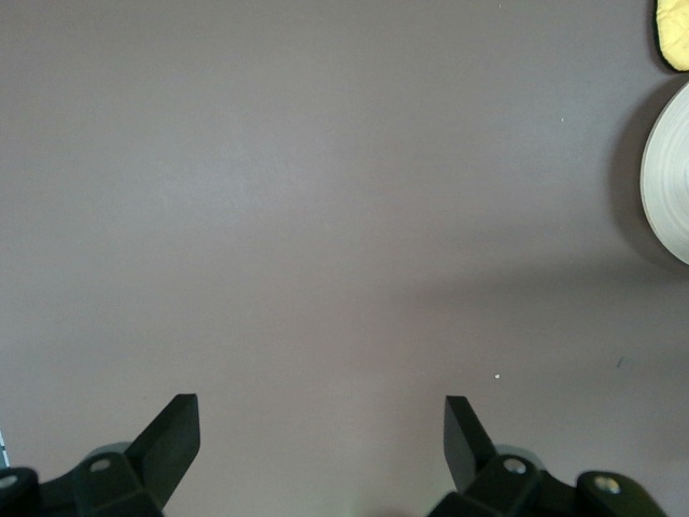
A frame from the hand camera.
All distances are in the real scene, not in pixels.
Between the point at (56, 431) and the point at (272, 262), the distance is 48.5 cm.
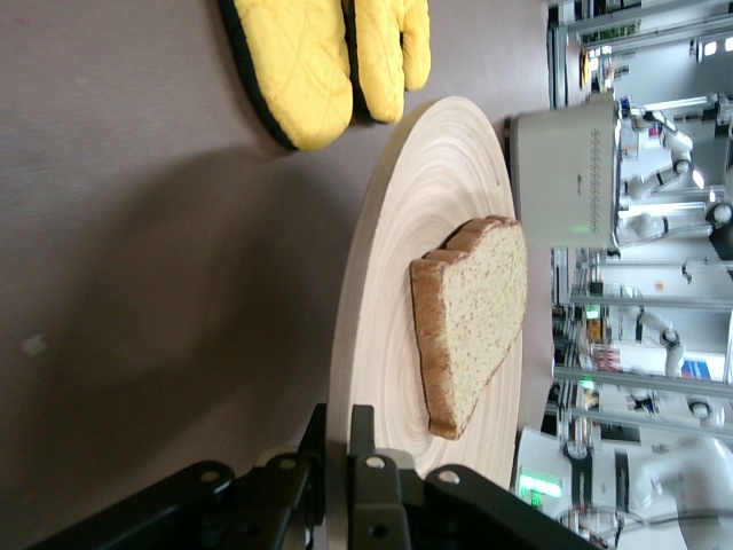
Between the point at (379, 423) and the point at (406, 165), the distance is 11.0 cm.
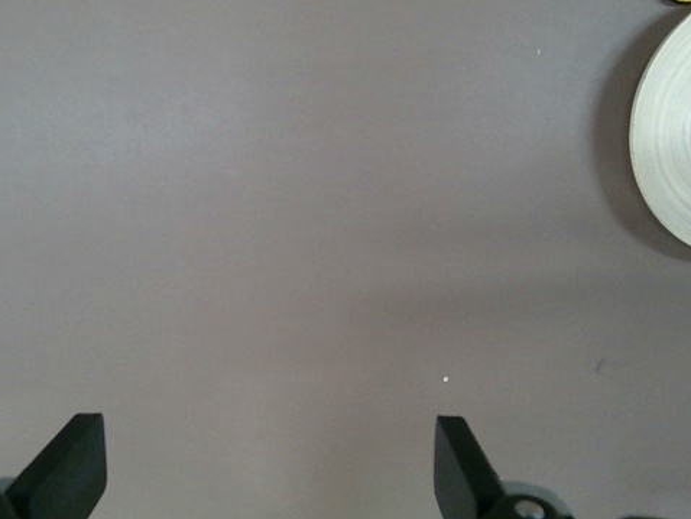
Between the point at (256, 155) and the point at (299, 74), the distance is 10.2 cm.
